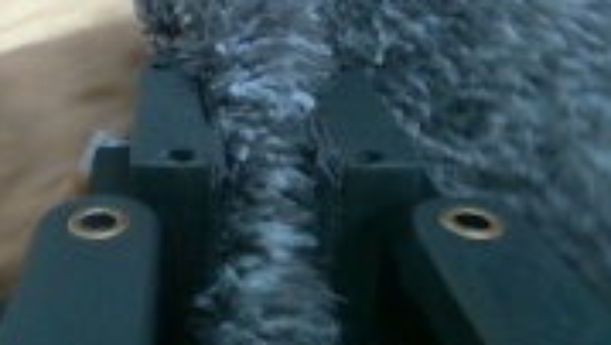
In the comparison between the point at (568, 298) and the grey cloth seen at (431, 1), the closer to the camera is the point at (568, 298).
